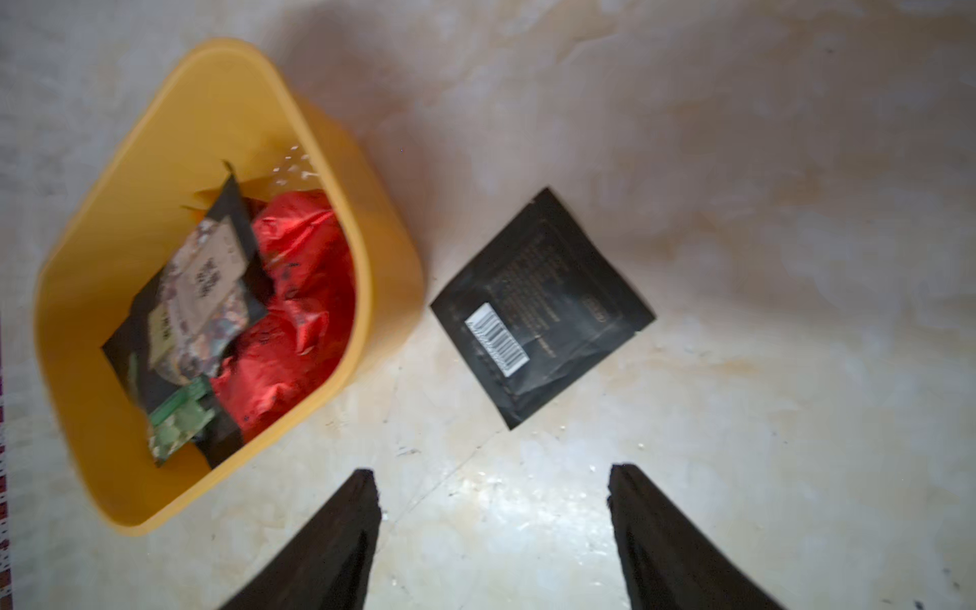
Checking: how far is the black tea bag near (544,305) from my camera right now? 6.8 inches
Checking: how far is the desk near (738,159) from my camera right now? 5.8 inches
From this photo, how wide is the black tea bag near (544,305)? 3.5 inches
